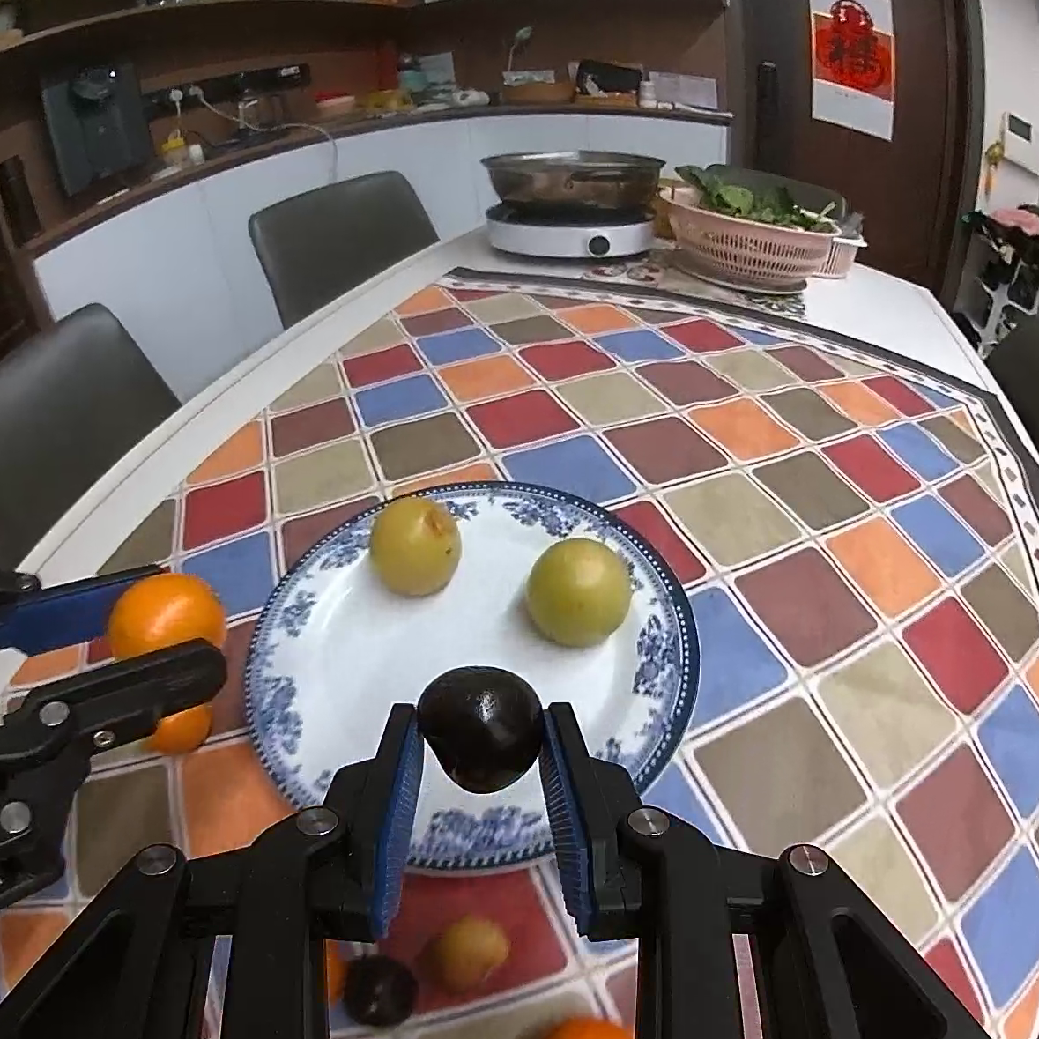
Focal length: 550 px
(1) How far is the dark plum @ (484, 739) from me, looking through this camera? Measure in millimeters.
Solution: About 106 mm.
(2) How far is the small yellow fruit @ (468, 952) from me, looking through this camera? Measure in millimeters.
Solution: About 153 mm.
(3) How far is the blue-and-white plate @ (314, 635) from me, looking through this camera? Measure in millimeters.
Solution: About 270 mm.
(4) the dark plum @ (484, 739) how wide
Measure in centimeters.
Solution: About 2.5 cm.
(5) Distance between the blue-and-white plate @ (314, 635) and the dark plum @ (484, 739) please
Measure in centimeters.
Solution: About 18.5 cm.
